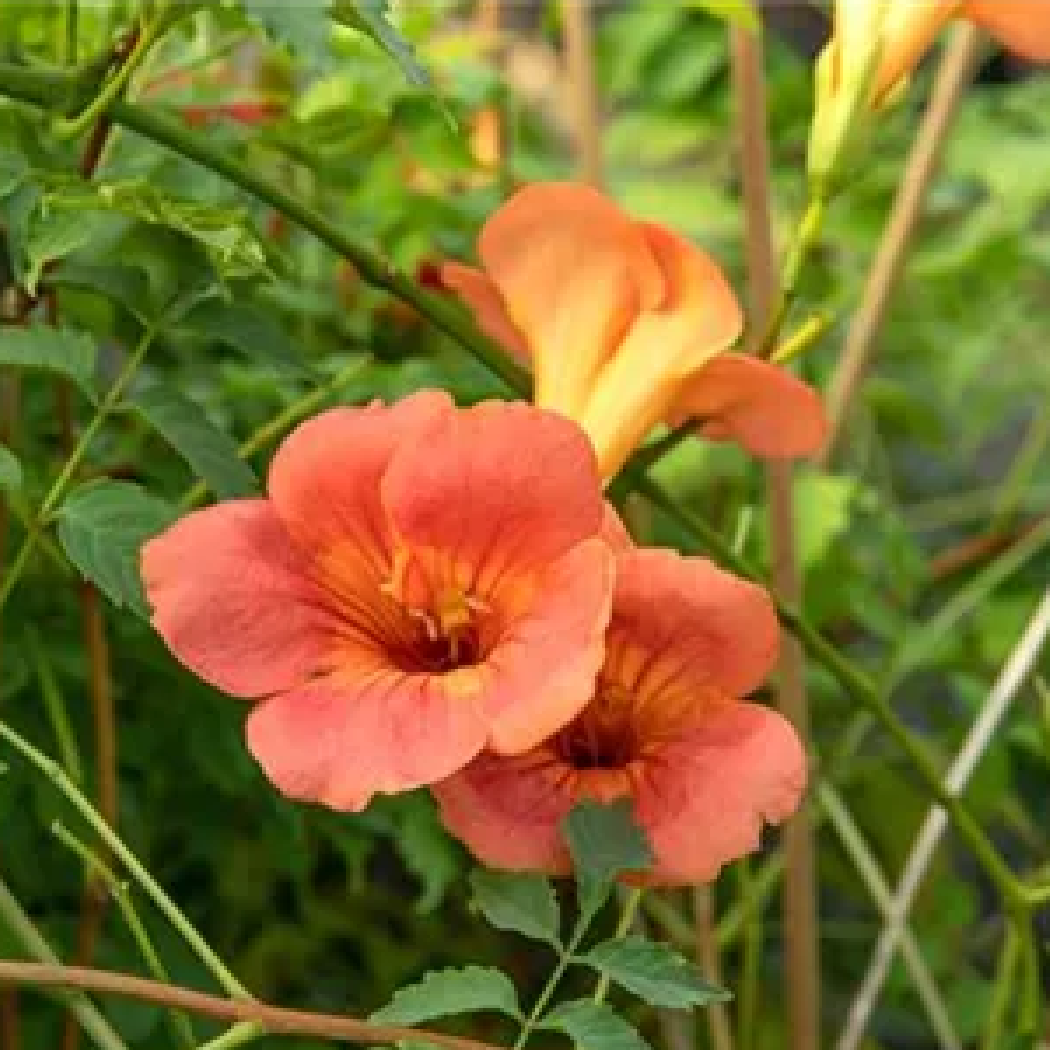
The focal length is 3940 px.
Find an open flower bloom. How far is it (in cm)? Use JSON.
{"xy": [397, 593], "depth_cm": 64.4}
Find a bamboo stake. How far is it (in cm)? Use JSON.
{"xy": [782, 575], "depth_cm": 79.8}
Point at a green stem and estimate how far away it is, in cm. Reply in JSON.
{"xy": [71, 796], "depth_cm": 63.2}
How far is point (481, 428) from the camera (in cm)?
62.4
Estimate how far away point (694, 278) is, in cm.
66.9
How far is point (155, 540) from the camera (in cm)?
62.5
